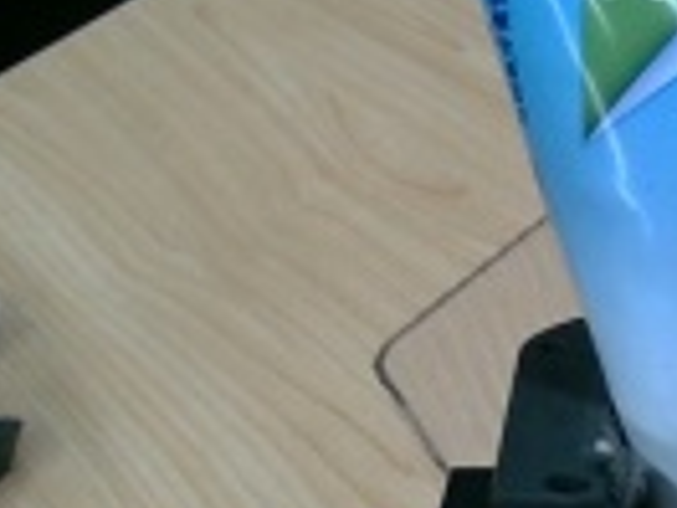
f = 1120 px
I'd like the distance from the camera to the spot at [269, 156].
49.7 centimeters.

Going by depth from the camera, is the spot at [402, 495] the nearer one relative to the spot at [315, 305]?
Yes.

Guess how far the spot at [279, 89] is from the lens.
52.8 centimeters.

